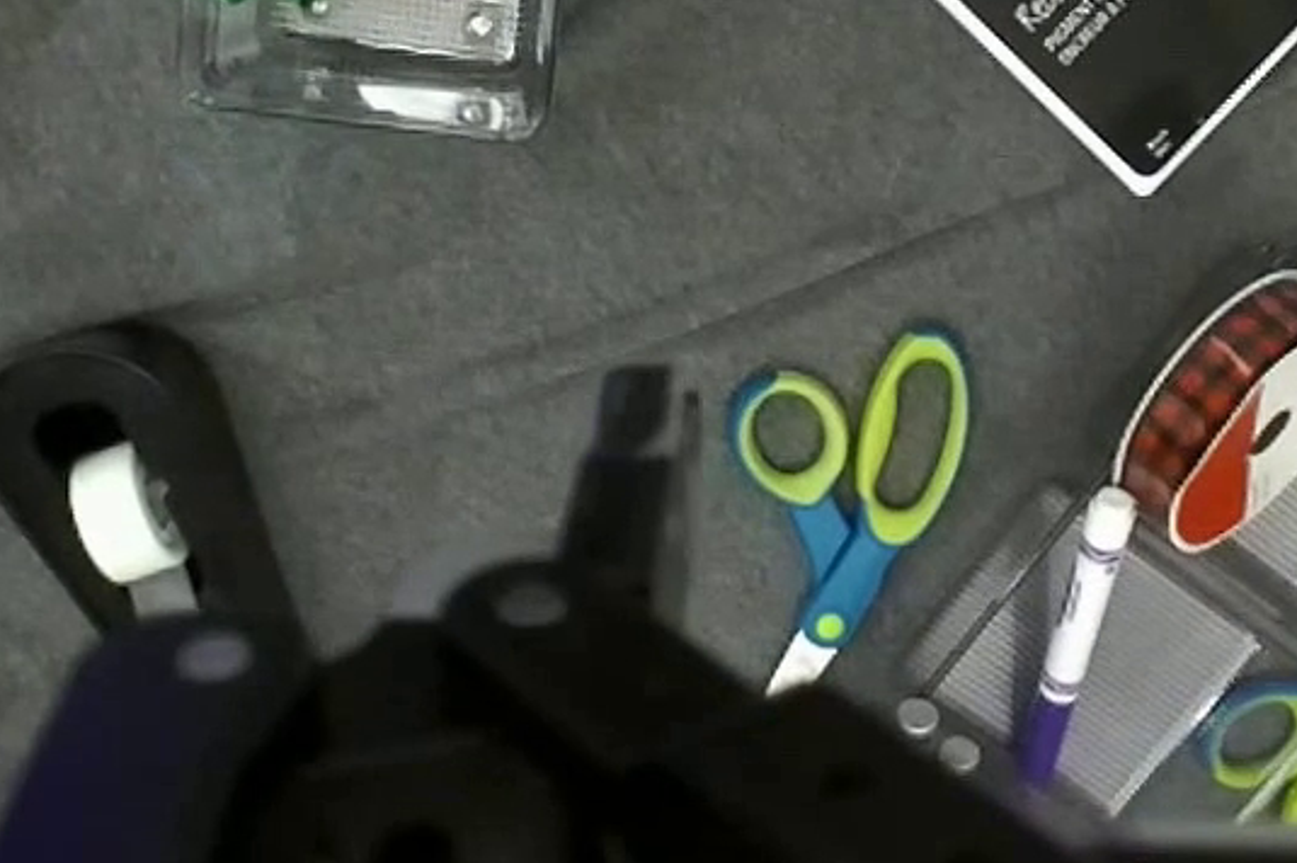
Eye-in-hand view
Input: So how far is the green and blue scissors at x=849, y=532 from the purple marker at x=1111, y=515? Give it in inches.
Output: 4.0 inches.
